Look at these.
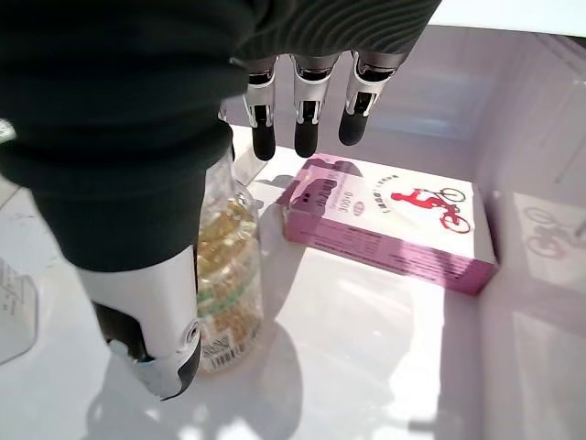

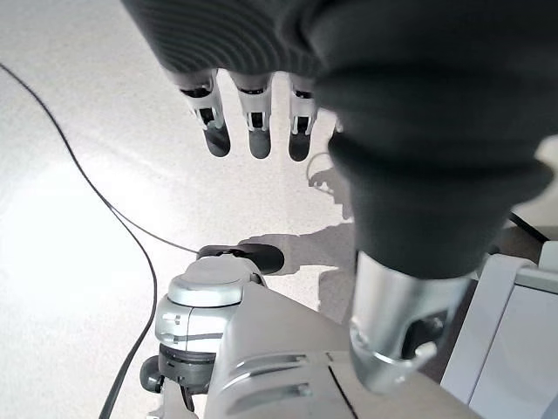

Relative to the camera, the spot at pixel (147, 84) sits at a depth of 524mm.
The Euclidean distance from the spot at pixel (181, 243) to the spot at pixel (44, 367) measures 326mm.
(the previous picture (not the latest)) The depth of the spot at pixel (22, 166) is 43mm.
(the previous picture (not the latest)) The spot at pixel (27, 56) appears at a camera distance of 37mm.
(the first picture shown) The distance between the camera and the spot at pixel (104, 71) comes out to 39mm.
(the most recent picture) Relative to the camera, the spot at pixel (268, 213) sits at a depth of 590mm.
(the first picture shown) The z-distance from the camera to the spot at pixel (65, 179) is 43mm.
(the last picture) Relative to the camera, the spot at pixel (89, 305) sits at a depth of 504mm.
